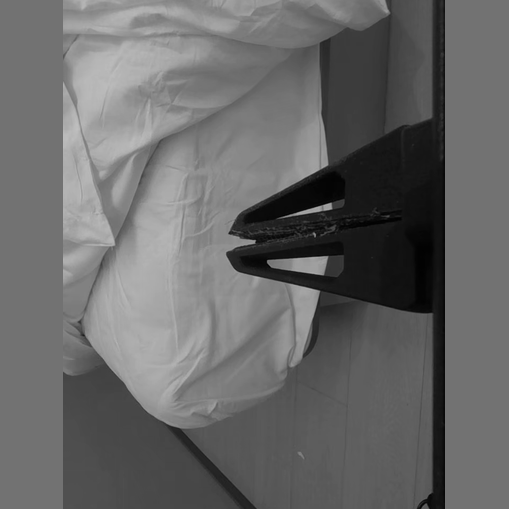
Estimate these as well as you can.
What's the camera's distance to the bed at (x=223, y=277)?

20.2 inches or so.

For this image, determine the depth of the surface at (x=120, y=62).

Roughly 16.1 inches from the viewpoint.

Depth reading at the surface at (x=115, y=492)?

I'd estimate 51.8 inches.

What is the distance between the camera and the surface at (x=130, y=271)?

Close to 21.3 inches.

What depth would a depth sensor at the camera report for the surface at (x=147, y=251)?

20.0 inches.

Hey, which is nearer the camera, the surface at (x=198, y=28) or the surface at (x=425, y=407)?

The surface at (x=198, y=28) sits closer.

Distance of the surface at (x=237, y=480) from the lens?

About 52.4 inches from the camera.

